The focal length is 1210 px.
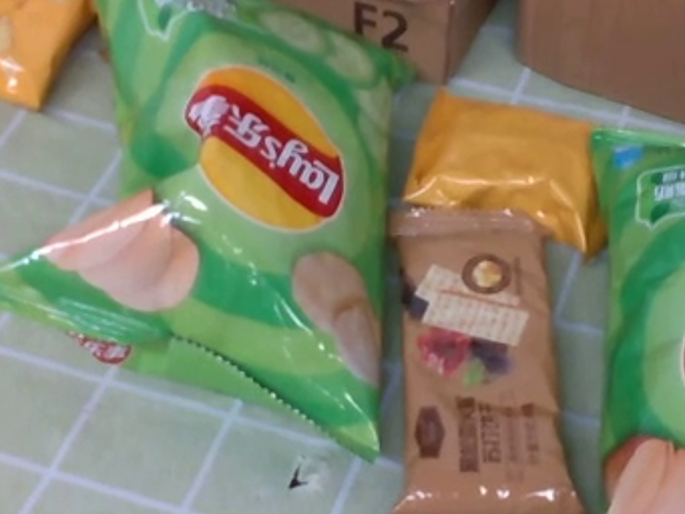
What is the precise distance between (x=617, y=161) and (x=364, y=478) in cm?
15.3

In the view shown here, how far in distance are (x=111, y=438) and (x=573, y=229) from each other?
18.6 centimetres

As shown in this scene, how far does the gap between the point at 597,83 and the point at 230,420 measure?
224 mm

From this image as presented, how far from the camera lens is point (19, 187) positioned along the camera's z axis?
498mm

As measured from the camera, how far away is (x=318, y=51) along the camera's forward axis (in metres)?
0.46

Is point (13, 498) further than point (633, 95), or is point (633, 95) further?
point (633, 95)

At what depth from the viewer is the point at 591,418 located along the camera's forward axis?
415 mm

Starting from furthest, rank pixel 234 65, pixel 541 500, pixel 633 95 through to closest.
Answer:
pixel 633 95 → pixel 234 65 → pixel 541 500

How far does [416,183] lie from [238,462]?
0.434 feet

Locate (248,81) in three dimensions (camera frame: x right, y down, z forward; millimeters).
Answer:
(-32, -59, 426)

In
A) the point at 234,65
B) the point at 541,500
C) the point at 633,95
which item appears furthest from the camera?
the point at 633,95

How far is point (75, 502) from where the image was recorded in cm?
40.1

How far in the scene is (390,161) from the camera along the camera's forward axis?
505mm

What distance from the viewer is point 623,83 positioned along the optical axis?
20.37 inches

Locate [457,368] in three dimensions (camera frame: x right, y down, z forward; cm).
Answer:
(3.9, 3.8, 41.2)

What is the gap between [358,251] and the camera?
0.42 metres

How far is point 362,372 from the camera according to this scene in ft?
1.31

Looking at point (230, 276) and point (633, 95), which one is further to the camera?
point (633, 95)

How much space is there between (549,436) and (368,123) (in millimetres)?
140

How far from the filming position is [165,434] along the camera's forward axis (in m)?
0.42

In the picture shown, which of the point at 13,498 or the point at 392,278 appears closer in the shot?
the point at 13,498

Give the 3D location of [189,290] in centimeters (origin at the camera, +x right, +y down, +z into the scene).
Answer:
(-4.9, 1.1, 39.9)

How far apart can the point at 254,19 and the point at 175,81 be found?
0.165 feet
